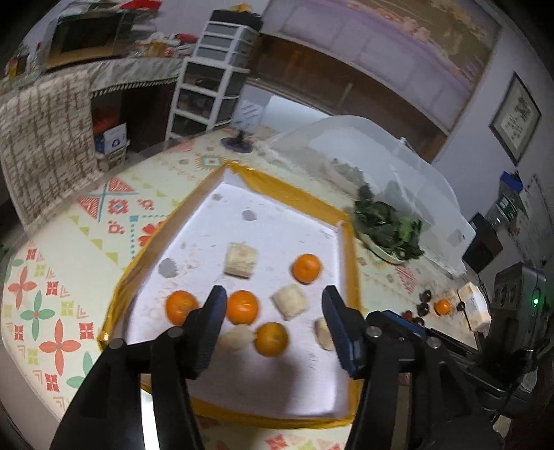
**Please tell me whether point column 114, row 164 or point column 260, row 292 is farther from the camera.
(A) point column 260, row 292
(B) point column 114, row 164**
B

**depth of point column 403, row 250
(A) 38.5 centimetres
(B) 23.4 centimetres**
A

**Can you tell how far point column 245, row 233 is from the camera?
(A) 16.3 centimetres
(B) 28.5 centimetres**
B

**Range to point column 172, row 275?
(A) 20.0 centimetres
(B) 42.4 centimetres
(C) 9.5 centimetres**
A

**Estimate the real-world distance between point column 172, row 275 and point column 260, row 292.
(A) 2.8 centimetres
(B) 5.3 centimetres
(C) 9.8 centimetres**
C

